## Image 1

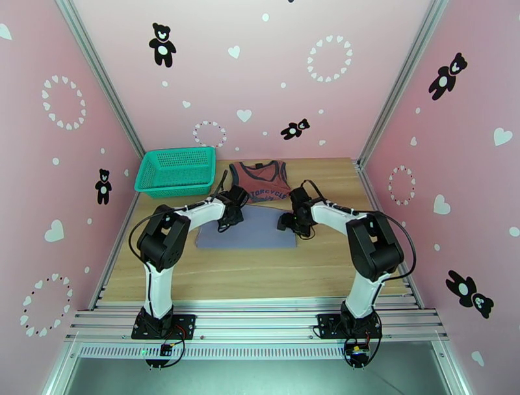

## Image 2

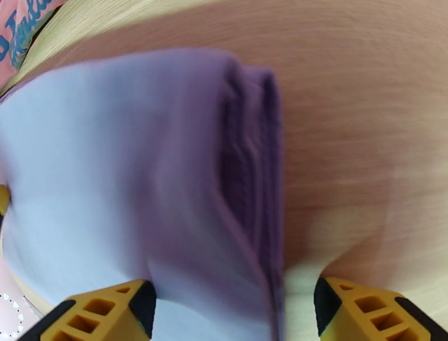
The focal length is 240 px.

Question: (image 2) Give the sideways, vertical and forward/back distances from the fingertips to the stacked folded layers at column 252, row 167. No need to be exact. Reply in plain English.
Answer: 0 inches to the right, 2 inches up and 1 inch forward in the hand's frame.

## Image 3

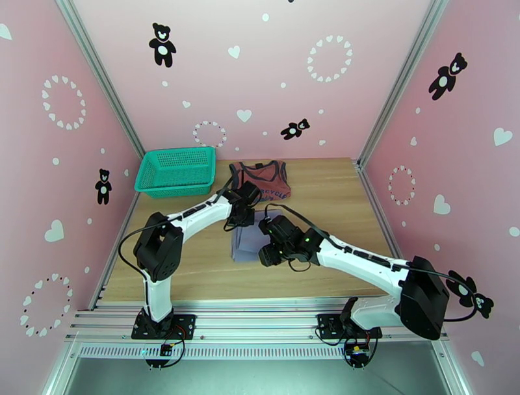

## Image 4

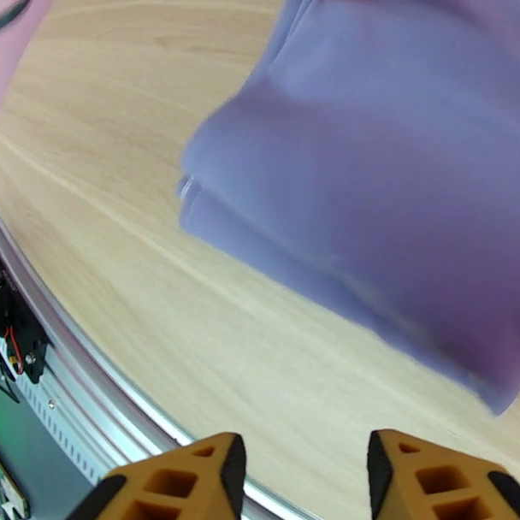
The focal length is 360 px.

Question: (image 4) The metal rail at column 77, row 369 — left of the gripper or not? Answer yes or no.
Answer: yes

